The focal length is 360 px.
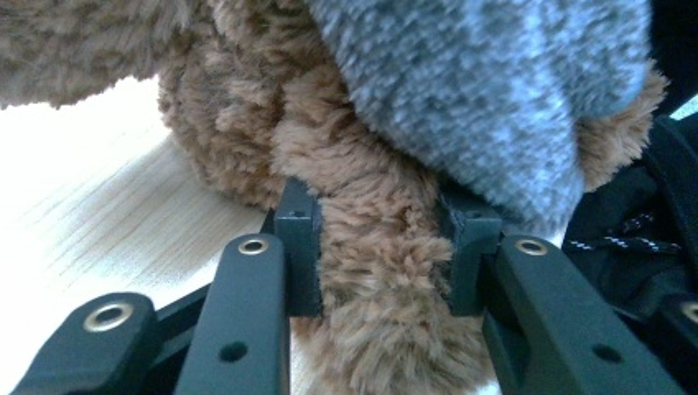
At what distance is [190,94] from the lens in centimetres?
12.2

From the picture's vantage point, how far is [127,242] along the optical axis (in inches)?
5.41

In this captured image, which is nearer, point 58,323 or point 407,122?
point 407,122

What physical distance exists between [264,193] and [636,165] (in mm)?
217

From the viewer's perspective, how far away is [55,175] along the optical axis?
148mm

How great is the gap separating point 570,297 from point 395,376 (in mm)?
47

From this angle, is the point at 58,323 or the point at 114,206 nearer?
the point at 58,323

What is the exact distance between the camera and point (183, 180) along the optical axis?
6.11 inches

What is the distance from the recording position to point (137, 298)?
2.46 inches

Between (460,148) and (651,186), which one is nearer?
(460,148)

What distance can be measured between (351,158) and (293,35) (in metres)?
0.039

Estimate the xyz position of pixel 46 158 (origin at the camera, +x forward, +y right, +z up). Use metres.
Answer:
(0.151, -0.129, 0.017)

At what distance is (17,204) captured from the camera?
0.139m

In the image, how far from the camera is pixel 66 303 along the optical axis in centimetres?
12.3

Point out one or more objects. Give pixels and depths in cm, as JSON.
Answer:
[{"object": "furry leg", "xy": [379, 272], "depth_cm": 8.5}]

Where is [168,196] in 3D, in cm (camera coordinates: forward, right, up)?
(15.0, -7.6, 0.0)

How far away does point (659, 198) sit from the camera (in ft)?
0.634

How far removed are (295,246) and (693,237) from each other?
20.0 centimetres
